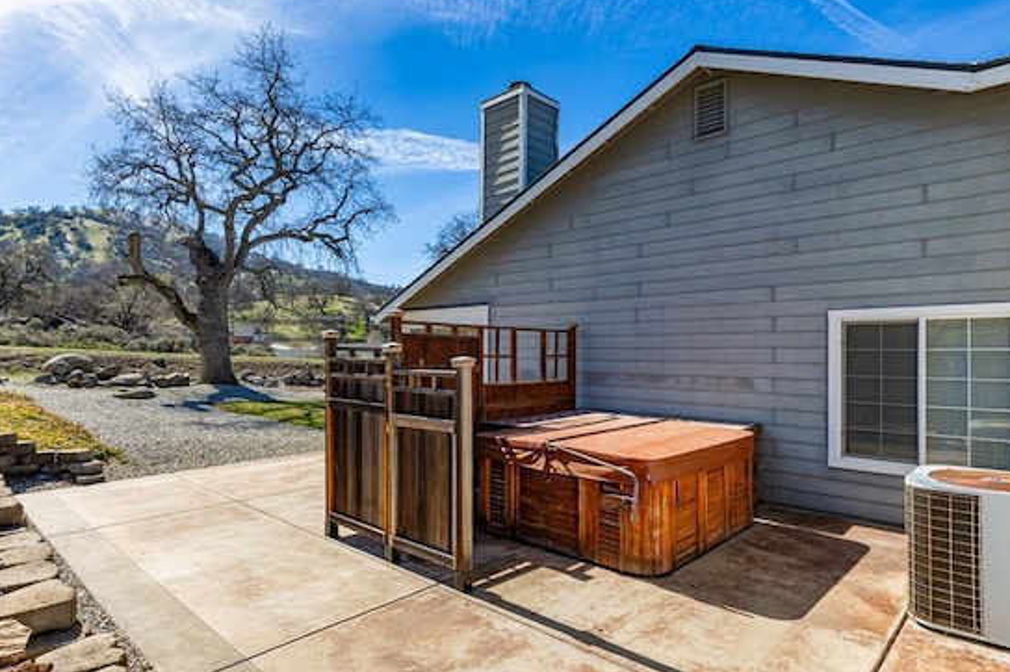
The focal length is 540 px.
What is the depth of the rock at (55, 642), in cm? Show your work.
Edges: (27, 650), (86, 627)
True span ≈ 31.1 cm
Span in the image = √((86 - 27)² + (650 - 627)²) = 63 px
Distance = focal length · true span / span in the image = 540 · 31.1 / 63 = 266.6 cm
